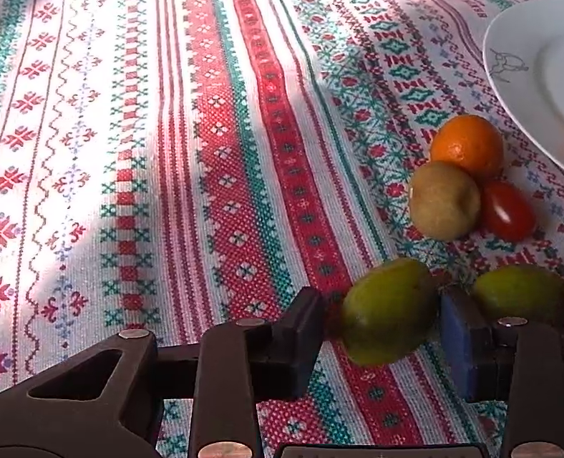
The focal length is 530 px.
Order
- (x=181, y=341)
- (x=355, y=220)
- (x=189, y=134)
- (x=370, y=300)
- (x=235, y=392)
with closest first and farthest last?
(x=235, y=392), (x=370, y=300), (x=181, y=341), (x=355, y=220), (x=189, y=134)

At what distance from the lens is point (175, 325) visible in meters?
0.174

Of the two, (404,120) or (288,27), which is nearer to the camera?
(404,120)

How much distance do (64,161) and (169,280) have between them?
0.081m

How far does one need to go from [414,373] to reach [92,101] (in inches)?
7.53

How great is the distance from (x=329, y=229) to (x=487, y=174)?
6.3cm

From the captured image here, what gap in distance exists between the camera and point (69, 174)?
0.704ft

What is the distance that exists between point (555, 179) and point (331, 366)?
0.412 feet

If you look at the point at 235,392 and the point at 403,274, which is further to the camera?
the point at 403,274

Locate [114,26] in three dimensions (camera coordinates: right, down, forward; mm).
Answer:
(-103, -114, 288)

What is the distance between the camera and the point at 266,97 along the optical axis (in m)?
0.243

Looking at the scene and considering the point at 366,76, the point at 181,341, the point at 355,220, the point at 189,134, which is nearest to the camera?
the point at 181,341

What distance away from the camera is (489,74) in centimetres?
22.8

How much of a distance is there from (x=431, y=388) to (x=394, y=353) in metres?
0.021

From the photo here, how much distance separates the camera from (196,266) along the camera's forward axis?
0.188 meters

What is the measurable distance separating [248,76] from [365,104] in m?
0.057

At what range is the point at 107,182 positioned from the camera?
0.207m

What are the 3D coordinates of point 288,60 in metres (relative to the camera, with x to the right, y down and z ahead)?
(0.002, -0.083, 0.256)

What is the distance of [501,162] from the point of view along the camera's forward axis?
0.195 metres

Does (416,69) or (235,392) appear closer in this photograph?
(235,392)

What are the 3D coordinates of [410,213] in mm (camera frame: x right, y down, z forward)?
(45, -5, 184)

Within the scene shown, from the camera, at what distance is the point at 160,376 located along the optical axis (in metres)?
0.099

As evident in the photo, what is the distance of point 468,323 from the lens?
111mm
